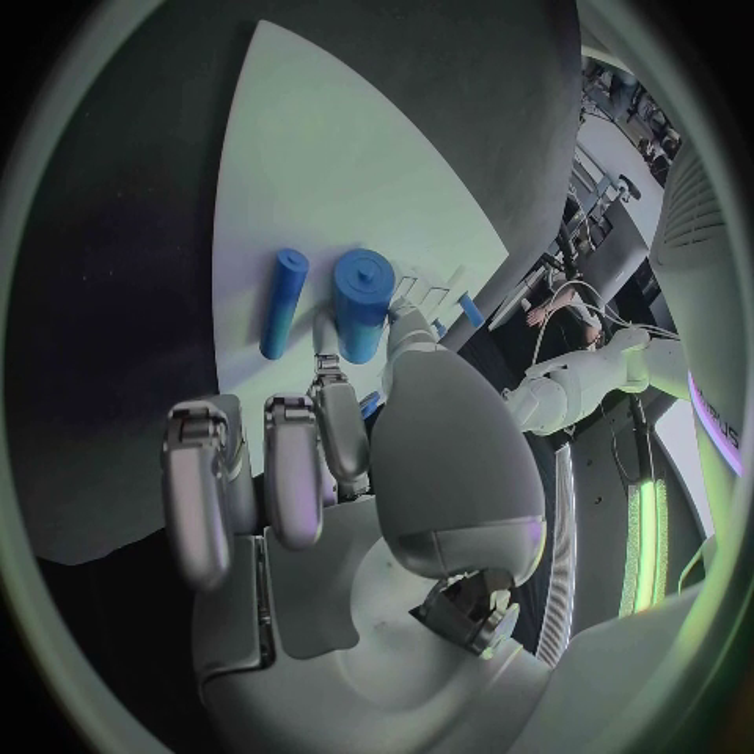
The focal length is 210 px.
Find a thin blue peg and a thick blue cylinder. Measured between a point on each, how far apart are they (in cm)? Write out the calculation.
Thin blue peg: at (283, 303), depth ~ 8.6 cm
Thick blue cylinder: at (357, 303), depth ~ 10.4 cm
Difference in the image plane ~ 3.2 cm
Depth difference = 10.4 - 8.6 = 1.8 cm
Total distance = sqrt(difference in the image plane**2 + depth difference**2) = sqrt(3.2**2 + 1.8**2) = 3.7 cm
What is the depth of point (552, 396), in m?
0.29
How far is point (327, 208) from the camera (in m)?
0.08
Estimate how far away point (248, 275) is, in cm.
8.1
